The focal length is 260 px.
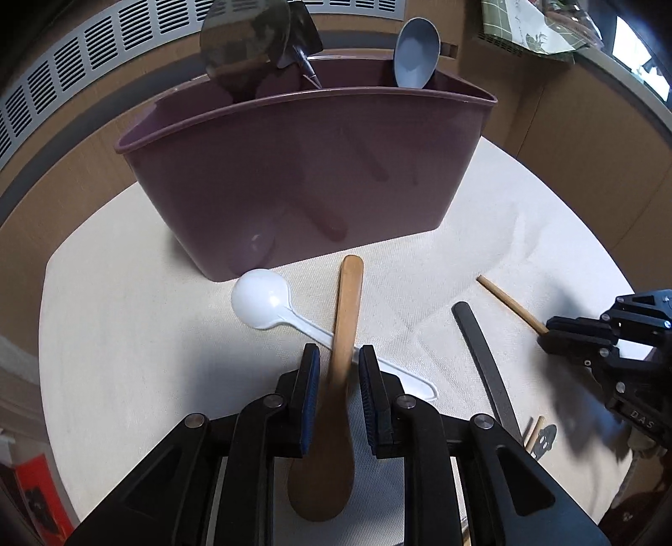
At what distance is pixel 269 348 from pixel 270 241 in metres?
0.060

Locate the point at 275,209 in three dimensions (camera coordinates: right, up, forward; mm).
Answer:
(-30, 37, 123)

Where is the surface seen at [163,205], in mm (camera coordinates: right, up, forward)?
(-81, 37, 97)

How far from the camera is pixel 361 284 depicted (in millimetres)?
154

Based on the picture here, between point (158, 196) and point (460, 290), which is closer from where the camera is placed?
point (158, 196)

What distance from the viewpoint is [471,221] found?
0.615ft

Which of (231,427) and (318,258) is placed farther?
(318,258)

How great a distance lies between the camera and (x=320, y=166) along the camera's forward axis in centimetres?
10.9

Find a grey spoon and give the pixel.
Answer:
(415,55)

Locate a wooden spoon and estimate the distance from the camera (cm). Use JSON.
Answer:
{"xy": [348, 311], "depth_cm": 14.2}

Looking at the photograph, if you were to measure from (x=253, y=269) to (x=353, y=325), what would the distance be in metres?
0.071

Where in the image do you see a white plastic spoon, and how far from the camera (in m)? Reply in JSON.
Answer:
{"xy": [261, 300], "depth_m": 0.144}

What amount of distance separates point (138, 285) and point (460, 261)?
0.775 feet

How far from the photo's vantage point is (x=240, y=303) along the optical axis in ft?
0.479

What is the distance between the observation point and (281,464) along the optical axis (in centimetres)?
10.3

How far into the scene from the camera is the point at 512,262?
16.8 cm

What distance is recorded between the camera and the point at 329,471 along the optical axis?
0.100 meters

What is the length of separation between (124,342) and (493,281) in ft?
0.860

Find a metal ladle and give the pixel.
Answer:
(243, 38)

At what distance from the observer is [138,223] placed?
184 mm

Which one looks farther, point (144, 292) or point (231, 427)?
point (144, 292)

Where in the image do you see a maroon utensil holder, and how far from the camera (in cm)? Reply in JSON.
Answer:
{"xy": [303, 167], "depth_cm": 10.6}

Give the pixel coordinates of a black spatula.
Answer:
(304,30)
